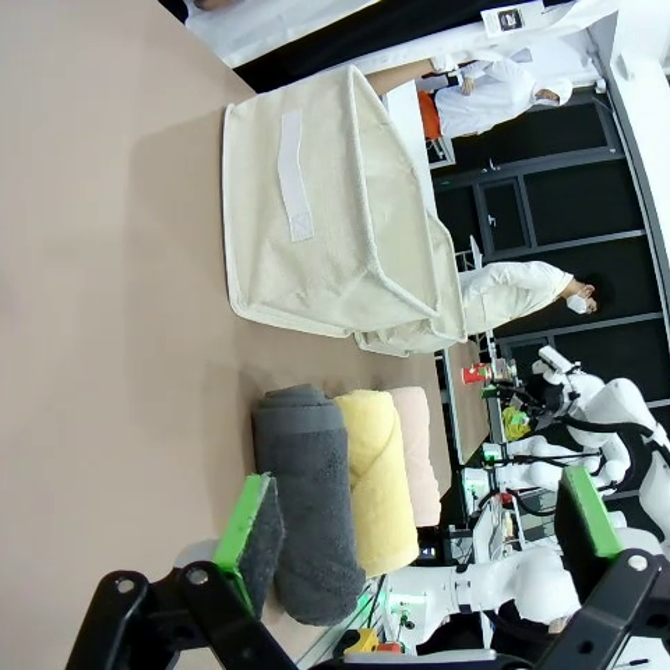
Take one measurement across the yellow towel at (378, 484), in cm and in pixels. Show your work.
Real span ≈ 21.3 cm
Edges: (365, 391), (390, 569)
Apparent span = sqrt((390 - 365)^2 + (569 - 391)^2) = 180 px
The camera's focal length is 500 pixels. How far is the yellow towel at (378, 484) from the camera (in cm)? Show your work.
Distance from the camera = focal length * real span / apparent span = 500 * 21.3 / 180 = 59.2 cm
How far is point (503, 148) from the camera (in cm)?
454.2
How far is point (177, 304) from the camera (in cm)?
35.1
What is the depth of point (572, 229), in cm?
441.8
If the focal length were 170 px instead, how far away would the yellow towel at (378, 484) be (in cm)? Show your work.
Distance from the camera = focal length * real span / apparent span = 170 * 21.3 / 180 = 20.1 cm
